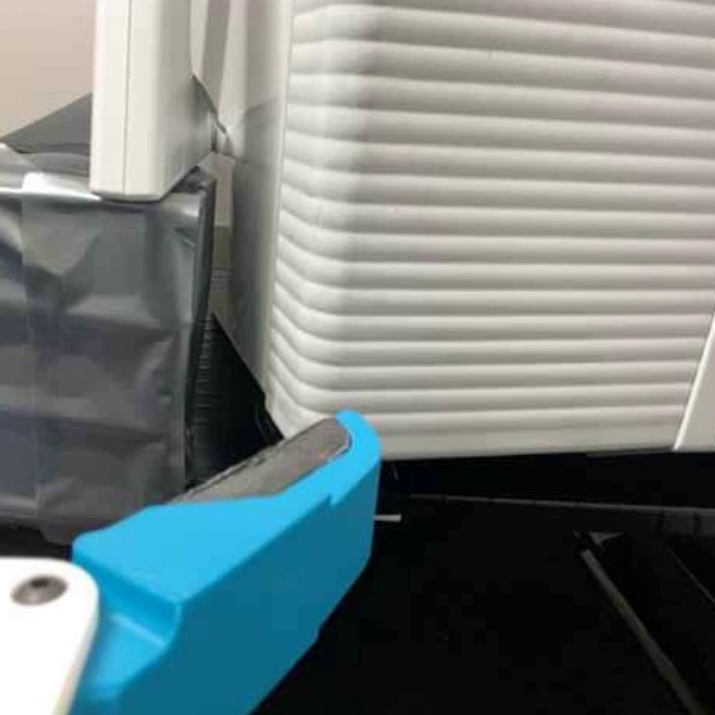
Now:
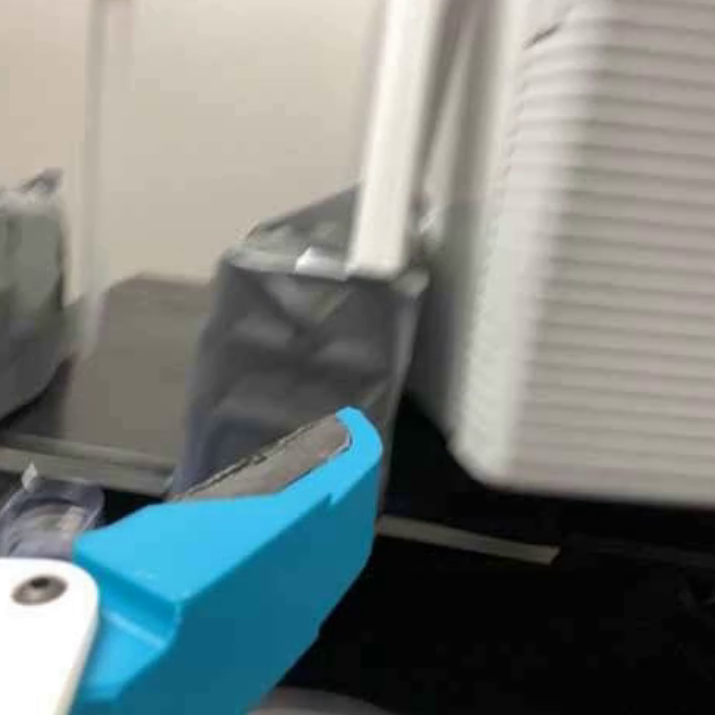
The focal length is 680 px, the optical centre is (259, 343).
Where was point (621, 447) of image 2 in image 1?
[455, 403]
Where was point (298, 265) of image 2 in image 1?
[23, 191]
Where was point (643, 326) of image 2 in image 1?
[475, 250]
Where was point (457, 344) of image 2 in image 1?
[263, 283]
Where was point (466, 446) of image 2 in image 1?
[276, 415]
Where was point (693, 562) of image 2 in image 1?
[545, 509]
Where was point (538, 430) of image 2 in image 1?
[355, 393]
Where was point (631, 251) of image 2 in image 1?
[455, 149]
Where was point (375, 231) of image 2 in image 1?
[120, 136]
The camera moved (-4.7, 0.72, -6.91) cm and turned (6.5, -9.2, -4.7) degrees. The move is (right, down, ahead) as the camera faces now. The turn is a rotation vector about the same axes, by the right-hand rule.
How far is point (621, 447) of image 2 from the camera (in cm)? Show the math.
Same point in image 1: (455, 403)
Lens distortion: small
Corrected for the turn = (455, 403) rotated by (-6.5, 9.2, 4.7) degrees = (576, 510)
Shift in y = 510 − 447 = 63 px
Pixels from centre = 510 − 343 = 167 px
Depth = (focal length × move down − pixels from centre × move ahead) / shift = (680 × 0.72 − 167 × (-6.91)) / 63 = (489.6 − (-1153.97)) / 63 = 1643.57 / 63 = 26.1 cm
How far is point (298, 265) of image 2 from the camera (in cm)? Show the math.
Same point in image 1: (23, 191)
Lens distortion: small
Corrected for the turn = (23, 191) rotated by (-6.5, 9.2, 4.7) degrees = (152, 261)
Shift in x = 152 − 298 = -146 px
Pixels from centre = 152 − 259 = -107 px
Depth = (focal length × move right − pixels from centre × move ahead) / shift = (680 × (-4.7) − (-107) × (-6.91)) / (-146) = (-3196 − 739.37) / (-146) = -3935.37 / (-146) = 27.0 cm
